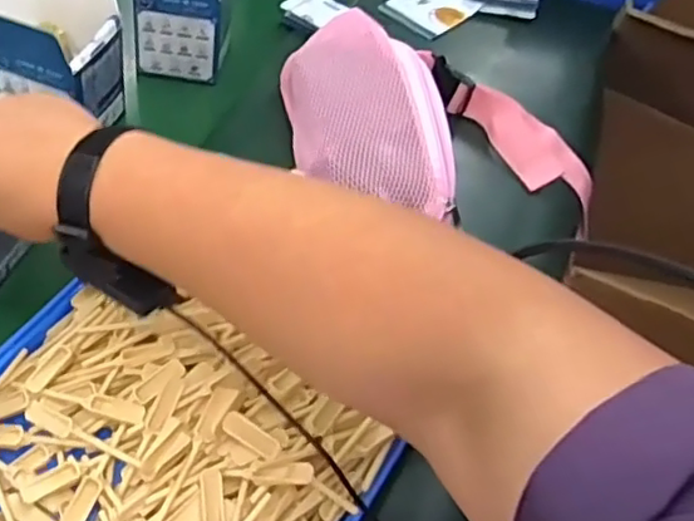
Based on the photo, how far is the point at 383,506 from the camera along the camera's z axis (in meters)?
0.449

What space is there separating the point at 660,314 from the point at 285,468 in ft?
2.003

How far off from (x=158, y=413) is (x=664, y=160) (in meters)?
0.791

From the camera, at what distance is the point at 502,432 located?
279 mm

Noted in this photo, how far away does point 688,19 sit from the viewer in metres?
1.463

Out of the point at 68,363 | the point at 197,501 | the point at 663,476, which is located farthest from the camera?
the point at 68,363

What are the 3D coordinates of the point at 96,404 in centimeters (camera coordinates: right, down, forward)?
(-15.6, 9.0, 41.9)

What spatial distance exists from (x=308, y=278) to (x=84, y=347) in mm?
208

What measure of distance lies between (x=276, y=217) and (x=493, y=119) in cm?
41.6

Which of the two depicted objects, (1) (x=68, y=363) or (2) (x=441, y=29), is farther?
(2) (x=441, y=29)

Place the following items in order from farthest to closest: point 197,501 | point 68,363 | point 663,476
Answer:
1. point 68,363
2. point 197,501
3. point 663,476

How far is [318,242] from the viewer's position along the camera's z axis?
0.308 meters

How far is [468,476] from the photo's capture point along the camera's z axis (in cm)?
29.8

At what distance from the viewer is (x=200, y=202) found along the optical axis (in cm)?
33.0

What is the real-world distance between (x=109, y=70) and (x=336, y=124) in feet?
0.650

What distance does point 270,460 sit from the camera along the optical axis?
0.403 m

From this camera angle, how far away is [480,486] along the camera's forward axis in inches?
11.48

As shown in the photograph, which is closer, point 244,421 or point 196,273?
point 196,273

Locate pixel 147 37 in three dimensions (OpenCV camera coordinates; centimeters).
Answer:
(-19.0, -21.0, 64.7)

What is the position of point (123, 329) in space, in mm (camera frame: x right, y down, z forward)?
(-149, 46, 452)

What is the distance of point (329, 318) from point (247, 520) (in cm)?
15.2

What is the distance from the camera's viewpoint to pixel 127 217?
34.8cm
